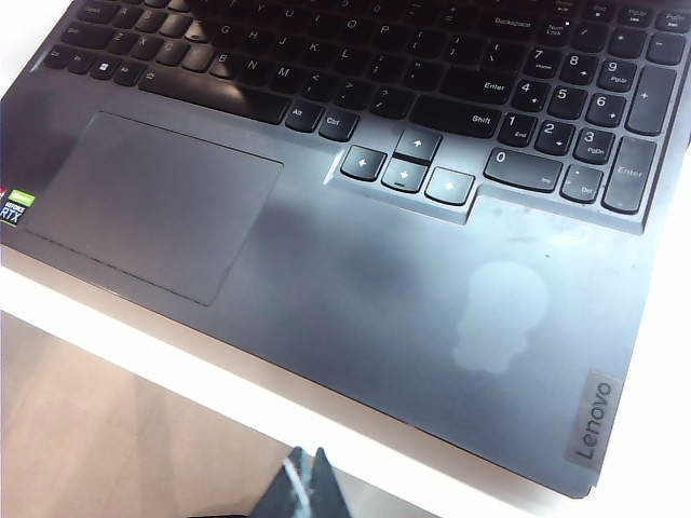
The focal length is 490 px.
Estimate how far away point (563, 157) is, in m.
0.206
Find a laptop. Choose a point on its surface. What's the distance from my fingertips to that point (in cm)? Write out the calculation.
Where the fingertips would meet: at (305, 448), depth ≈ 9.6 cm
Laptop: at (356, 270), depth ≈ 20.6 cm
Ahead = object depth − fingertip depth = 20.6 − 9.6 = 11.0 cm
Right of the fingertips ≈ 1.1 cm
Down from the fingertips ≈ -3.2 cm
Total distance = √(ahead² + right² + down²) = √(11.0² + 1.1² + (-3.2)²) = 11.5 cm
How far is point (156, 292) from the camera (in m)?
0.223
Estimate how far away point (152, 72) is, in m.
0.276
